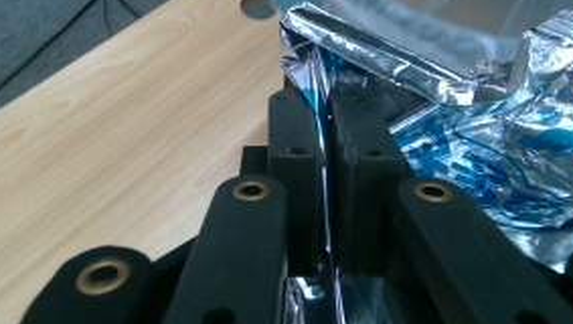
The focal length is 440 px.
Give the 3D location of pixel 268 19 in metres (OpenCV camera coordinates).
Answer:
(-0.023, -0.185, 0.557)

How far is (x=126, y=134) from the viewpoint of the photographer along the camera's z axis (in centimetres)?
46.9

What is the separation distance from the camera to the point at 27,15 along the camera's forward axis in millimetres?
1280

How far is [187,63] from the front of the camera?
1.688 feet

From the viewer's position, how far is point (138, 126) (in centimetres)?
47.4

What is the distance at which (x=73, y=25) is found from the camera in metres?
1.28

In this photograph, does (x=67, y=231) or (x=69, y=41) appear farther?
(x=69, y=41)

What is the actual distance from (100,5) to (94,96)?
1000 mm

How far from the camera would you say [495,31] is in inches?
15.60

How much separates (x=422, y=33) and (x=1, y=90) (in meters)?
1.28

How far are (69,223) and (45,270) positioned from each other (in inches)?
1.79

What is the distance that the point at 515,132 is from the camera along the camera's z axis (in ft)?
0.40

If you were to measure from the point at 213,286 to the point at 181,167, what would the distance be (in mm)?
415

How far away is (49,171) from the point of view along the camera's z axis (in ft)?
1.46

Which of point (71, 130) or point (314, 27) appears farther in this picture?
point (71, 130)

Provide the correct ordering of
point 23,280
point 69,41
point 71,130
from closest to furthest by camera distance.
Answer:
point 23,280
point 71,130
point 69,41

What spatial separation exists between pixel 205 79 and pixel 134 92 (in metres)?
0.08

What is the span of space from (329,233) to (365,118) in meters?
0.03

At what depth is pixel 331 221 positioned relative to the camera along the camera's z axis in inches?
3.78

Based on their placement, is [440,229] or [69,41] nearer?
[440,229]

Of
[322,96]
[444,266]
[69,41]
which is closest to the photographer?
[444,266]

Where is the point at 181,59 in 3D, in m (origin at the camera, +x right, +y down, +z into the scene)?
(-0.125, -0.122, 0.515)

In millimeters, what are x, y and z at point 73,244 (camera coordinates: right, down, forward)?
(-199, 76, 417)
